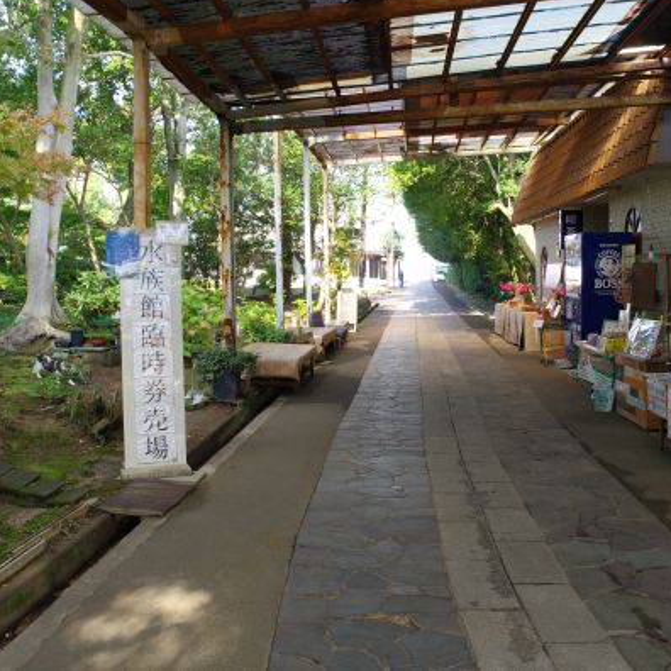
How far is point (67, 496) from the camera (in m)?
6.10
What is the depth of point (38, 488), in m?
6.09
